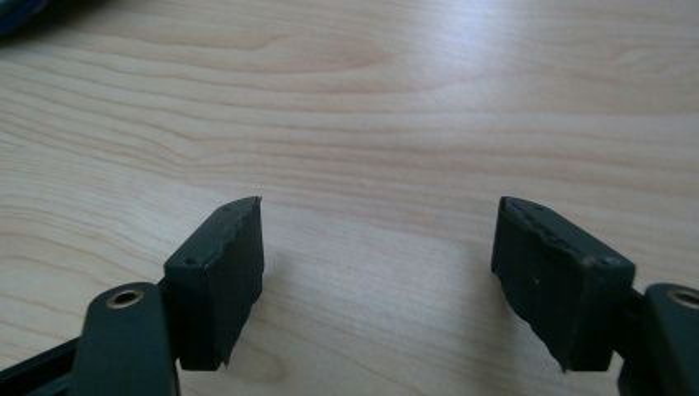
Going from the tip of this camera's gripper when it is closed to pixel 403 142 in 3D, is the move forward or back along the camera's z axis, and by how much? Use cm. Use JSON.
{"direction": "forward", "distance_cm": 2.0}

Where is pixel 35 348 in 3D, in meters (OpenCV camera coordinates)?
(-0.088, 0.043, 0.101)

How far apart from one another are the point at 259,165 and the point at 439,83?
80 millimetres

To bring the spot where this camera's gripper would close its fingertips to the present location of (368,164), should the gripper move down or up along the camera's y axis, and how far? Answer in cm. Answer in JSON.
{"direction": "up", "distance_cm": 1.8}

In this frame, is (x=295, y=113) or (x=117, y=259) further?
(x=295, y=113)

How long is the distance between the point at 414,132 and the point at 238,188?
6.7cm

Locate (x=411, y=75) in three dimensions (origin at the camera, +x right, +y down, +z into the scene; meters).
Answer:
(0.026, -0.051, 0.150)

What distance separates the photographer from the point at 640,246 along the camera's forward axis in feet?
0.360

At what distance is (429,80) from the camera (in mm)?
148

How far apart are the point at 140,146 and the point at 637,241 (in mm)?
173

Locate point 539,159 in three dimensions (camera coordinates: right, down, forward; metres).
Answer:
(0.068, -0.014, 0.127)

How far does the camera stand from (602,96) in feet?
0.460

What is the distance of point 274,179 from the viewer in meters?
0.126

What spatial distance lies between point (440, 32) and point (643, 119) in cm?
8.8

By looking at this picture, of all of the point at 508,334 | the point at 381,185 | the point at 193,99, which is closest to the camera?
the point at 508,334

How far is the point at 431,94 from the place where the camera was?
0.144 metres

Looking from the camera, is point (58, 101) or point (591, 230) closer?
point (591, 230)

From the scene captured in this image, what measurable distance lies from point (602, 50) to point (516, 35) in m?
0.036

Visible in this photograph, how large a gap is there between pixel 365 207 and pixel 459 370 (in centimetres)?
5.5

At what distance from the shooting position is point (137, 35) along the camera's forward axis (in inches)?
6.62

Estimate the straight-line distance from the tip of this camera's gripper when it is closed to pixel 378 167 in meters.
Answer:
0.023

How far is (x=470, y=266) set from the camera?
10.9cm

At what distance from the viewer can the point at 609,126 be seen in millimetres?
133

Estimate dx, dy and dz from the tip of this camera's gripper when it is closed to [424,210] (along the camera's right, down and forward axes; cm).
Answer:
(1.6, -0.2, 0.6)

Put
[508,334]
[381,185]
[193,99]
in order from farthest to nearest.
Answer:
[193,99]
[381,185]
[508,334]

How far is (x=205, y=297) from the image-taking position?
0.207ft
